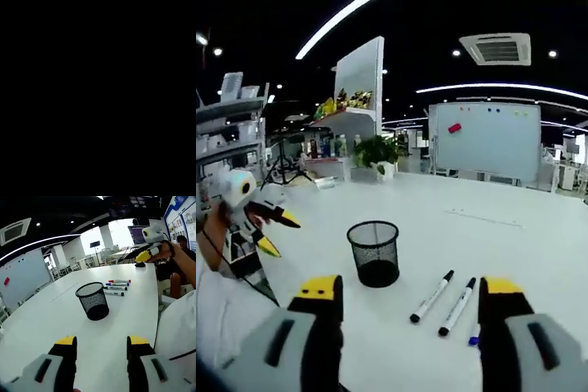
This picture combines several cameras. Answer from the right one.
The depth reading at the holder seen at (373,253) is 24.6 centimetres.
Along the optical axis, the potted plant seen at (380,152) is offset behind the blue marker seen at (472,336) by 85.7 centimetres.
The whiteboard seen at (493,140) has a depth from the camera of 109.5 centimetres.
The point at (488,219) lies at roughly 49.3 centimetres from the camera.
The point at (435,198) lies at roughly 73.2 centimetres from the camera.
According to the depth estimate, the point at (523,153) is 96.3 centimetres from the camera.
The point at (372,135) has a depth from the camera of 134.8 centimetres.
